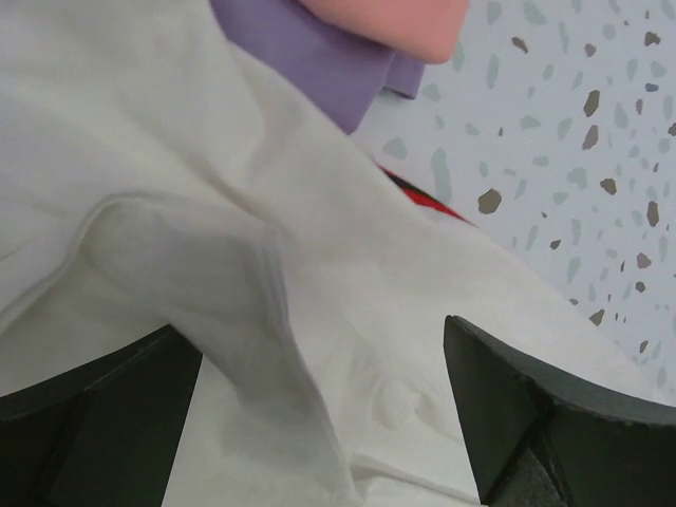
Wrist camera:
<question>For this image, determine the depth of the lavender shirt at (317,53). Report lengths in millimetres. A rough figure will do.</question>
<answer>166</answer>
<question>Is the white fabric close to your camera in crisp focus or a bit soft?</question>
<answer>A bit soft</answer>
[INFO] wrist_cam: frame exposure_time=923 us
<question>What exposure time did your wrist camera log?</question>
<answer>923 us</answer>
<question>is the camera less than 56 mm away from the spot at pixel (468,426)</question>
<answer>no</answer>
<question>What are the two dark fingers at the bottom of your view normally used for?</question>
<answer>Gripping and holding objects</answer>
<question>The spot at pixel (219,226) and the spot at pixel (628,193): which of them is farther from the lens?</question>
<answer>spot at pixel (628,193)</answer>
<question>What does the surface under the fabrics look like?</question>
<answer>It is a pale surface with a terrazzo-like pattern of brown and grey-green flecks.</answer>
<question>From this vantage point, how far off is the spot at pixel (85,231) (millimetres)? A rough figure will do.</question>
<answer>136</answer>
